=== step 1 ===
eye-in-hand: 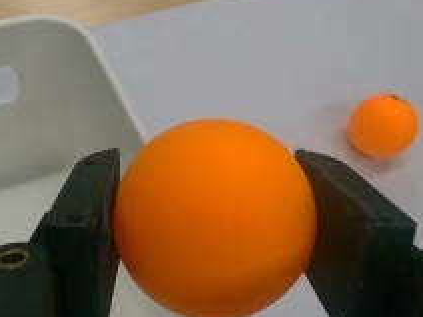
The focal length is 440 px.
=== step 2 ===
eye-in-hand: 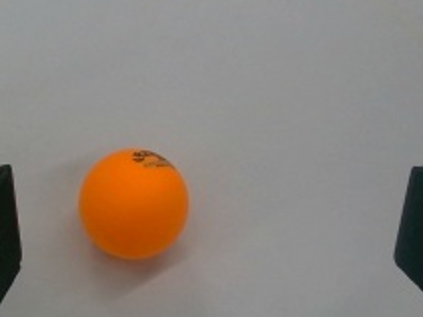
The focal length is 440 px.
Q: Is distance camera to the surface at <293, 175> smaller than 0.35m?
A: Yes
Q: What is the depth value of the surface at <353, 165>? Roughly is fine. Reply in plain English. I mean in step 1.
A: 0.30m from the camera.
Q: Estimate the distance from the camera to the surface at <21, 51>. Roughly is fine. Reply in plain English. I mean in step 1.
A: 0.18m or so.
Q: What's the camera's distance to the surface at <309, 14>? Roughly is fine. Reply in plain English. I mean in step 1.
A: I'd say 0.38m.
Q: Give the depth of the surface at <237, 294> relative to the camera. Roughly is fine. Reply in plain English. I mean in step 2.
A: Around 0.17m.
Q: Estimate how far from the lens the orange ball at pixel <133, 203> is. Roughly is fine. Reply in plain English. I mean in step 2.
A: It's roughly 0.14m from the lens.
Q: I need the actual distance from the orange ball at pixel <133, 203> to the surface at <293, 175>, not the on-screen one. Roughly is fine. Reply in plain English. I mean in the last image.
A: Roughly 0.10m.
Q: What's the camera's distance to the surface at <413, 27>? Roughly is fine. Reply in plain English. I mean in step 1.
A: Roughly 0.40m.
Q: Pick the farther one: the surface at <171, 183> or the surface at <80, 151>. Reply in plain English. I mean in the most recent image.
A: My answer is the surface at <80, 151>.
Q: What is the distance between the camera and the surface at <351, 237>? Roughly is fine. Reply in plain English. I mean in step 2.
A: I'd say 0.21m.
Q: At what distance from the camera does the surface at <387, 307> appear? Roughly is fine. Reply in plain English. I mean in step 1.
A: Approximately 0.08m.
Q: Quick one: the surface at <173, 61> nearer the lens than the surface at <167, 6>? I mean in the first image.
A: Yes
